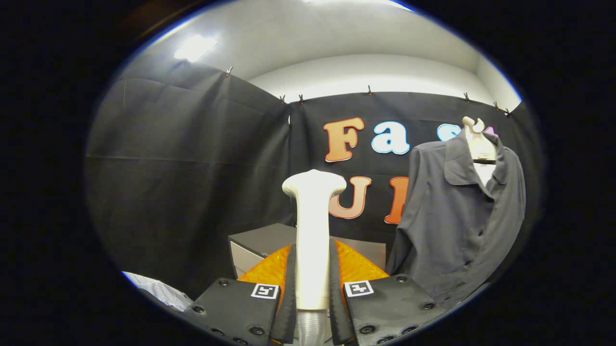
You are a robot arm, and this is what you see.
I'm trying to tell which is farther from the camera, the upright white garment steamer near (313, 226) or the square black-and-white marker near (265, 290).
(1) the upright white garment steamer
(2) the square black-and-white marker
(1)
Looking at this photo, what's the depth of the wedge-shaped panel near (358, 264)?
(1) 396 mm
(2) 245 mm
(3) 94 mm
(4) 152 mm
(3)
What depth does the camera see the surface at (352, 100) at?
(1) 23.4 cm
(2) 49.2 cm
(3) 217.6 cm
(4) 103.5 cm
(4)
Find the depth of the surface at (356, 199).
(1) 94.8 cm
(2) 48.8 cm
(1)
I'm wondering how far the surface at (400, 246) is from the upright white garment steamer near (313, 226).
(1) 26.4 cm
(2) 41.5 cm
(1)
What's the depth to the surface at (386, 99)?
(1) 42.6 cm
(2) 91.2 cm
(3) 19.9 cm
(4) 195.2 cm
(2)
